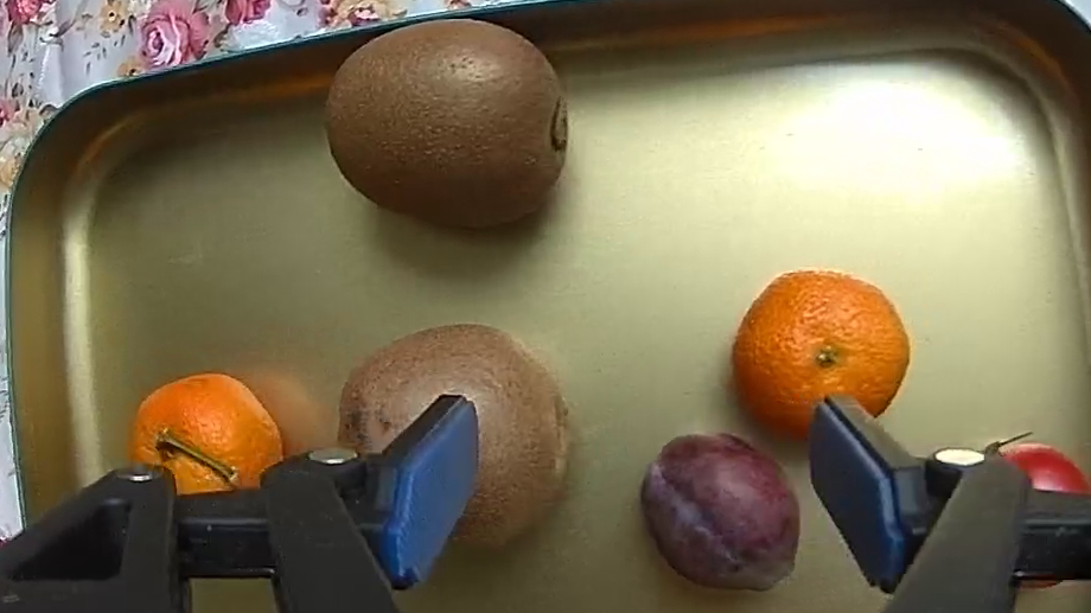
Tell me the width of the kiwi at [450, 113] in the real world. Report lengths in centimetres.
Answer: 5.8 centimetres
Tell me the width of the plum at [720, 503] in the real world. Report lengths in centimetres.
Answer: 3.6 centimetres
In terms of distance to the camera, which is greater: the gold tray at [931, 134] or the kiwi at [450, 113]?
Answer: The gold tray
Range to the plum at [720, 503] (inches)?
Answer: 7.6 inches
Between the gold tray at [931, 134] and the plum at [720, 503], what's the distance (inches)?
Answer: 4.5 inches
